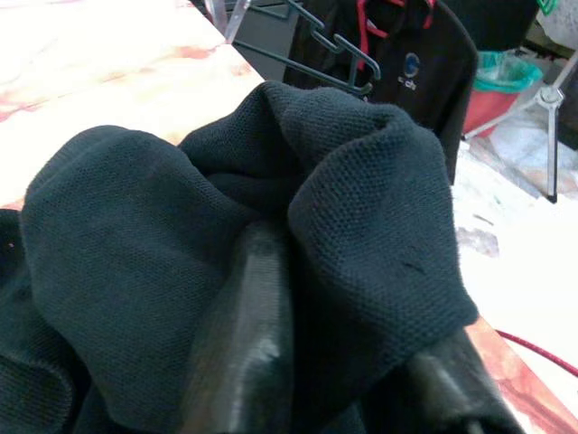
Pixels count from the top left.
(1) Which of the spot at pixel <460, 37> and the spot at pixel <332, 226> is the camera farther from?
Solution: the spot at pixel <460, 37>
(2) am i right that the spot at pixel <138, 113> is further from camera than the spot at pixel <190, 259>
Write 1 for yes and 0 for no.
Solution: 1
(3) What is the depth value of the spot at pixel <87, 78>?
Solution: 318 mm
(4) What's the camera depth reading for the spot at pixel <348, 25>?
Solution: 647 mm
(5) how far away is the spot at pixel <16, 317> from the camera in this shot
Solution: 94 mm
(6) I'm wondering how far the spot at pixel <332, 226> is from the spot at pixel <190, 259>.
Solution: 45 mm
(7) how far between the spot at pixel <138, 113> and the spot at pixel <348, 25>
Solution: 497 mm
(8) Let me check the distance from the spot at pixel <16, 317> to the spot at pixel <87, 78>.
Solution: 288 mm
